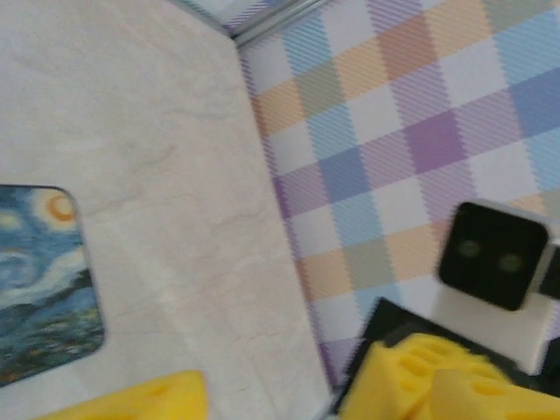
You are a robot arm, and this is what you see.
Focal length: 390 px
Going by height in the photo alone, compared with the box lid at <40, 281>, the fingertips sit lower.
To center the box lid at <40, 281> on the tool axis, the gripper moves 19 cm to the left and 7 cm down.
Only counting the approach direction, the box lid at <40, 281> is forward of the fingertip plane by 16 cm.
